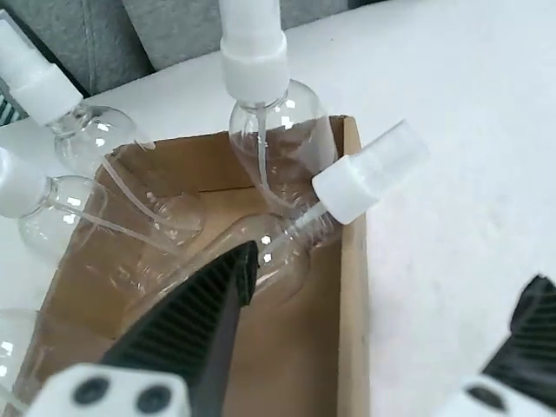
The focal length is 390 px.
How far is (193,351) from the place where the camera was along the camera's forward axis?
0.292ft

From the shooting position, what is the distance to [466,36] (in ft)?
0.911

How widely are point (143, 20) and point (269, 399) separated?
28.1cm

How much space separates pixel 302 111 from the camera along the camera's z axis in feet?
0.485

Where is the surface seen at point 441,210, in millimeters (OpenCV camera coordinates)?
(85, 1, 215)

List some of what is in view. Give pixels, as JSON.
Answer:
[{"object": "tilted bottle", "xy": [287, 244]}]

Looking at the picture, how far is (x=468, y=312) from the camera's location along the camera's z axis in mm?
184

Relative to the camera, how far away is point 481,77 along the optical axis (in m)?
0.254

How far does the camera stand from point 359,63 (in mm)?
294

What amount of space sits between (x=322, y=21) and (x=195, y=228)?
0.214m

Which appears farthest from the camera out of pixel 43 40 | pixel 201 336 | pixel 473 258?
pixel 43 40

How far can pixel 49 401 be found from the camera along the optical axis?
0.226ft

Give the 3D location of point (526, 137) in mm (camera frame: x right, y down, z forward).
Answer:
(136, -40, 222)

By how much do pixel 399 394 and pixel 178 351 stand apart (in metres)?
0.125

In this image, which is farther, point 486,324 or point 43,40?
point 43,40

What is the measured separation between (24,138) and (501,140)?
0.420 metres

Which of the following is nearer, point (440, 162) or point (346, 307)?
point (346, 307)

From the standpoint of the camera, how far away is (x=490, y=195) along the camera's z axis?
0.688 ft
